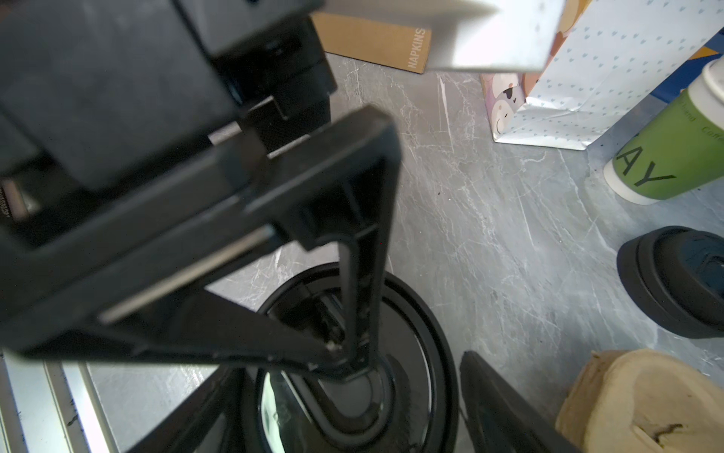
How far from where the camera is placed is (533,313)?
8.81 inches

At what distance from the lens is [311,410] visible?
8.4 centimetres

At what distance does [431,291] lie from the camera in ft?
0.746

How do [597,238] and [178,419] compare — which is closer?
[178,419]

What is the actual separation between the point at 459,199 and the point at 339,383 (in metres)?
0.235

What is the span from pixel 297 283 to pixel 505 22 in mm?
112

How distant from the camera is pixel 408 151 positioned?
0.986 ft

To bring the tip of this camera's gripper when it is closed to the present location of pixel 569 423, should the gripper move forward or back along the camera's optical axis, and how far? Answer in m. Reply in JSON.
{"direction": "forward", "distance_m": 0.052}

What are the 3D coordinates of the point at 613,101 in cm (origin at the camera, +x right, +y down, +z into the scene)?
(25.8, -11.0, 25.2)

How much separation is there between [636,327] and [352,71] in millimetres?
406

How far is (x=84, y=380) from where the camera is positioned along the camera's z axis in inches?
7.31

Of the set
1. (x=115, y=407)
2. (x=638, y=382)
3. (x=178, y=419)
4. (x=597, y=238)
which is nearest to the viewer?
(x=178, y=419)

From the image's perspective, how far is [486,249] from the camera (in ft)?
0.816

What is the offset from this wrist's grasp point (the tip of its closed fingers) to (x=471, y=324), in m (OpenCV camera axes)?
(0.100, 0.032, 0.122)

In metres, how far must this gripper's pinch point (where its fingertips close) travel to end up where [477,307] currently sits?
0.169

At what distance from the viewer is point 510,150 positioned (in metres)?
0.310

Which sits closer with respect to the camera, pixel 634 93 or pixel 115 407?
pixel 115 407

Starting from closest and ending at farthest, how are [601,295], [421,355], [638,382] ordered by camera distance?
[421,355] < [638,382] < [601,295]

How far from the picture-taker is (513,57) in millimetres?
76

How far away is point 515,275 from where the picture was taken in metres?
0.238

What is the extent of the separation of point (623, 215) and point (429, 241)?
223mm

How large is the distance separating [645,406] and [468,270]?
12.8cm

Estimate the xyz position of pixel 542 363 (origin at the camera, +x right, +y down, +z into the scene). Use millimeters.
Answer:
(153, 108, 206)

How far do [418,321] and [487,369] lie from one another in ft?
0.090

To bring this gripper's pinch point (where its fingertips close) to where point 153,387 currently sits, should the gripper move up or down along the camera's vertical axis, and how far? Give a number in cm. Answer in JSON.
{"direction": "down", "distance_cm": 6.3}

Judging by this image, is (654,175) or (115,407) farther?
(654,175)

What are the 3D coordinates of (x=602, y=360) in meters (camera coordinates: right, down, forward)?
(0.157, 0.082, 0.160)
